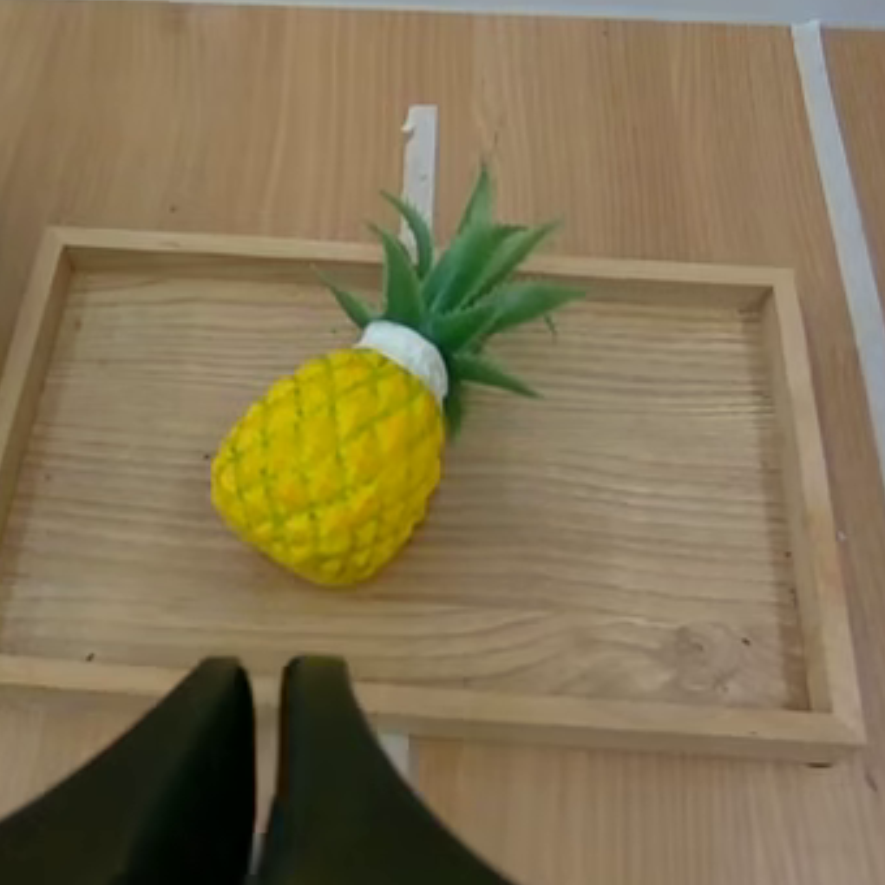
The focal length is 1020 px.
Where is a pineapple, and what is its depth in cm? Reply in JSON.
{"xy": [329, 469], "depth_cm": 26.4}
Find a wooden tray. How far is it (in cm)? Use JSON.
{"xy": [618, 579], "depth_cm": 30.9}
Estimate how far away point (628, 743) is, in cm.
28.4
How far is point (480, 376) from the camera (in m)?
0.30
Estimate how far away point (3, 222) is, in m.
0.39
